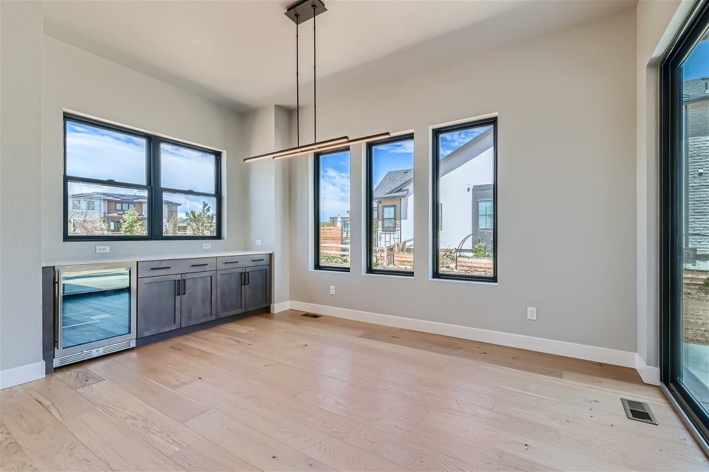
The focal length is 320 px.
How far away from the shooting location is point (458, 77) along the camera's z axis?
3.66 metres

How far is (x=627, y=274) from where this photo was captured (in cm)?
284

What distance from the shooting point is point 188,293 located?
3.81 metres

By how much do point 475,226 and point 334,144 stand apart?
1.90 metres

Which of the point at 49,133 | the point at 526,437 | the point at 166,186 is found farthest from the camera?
the point at 166,186

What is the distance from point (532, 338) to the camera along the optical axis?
128 inches

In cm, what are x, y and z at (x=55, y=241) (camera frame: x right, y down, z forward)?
(-303, 5, 327)

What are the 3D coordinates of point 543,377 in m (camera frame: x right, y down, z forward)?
(1.54, 1.15, 2.62)

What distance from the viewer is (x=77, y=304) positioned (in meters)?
2.91

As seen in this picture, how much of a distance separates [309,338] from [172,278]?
5.58ft

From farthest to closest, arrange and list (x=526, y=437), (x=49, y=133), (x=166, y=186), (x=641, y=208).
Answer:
(x=166, y=186), (x=49, y=133), (x=641, y=208), (x=526, y=437)

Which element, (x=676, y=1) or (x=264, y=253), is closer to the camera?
(x=676, y=1)

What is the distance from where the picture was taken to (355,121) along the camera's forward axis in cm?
442

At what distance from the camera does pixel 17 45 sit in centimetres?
255

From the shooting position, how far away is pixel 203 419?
2041mm

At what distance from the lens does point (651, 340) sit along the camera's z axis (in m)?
2.51

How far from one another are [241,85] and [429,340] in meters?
3.96

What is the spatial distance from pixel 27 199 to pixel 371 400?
318cm

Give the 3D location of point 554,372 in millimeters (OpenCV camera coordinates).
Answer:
(1684, 1152, 2715)

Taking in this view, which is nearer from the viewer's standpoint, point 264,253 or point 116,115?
point 116,115

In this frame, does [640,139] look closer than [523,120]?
Yes

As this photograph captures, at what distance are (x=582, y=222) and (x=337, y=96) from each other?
11.1 feet

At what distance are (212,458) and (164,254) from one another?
3149mm
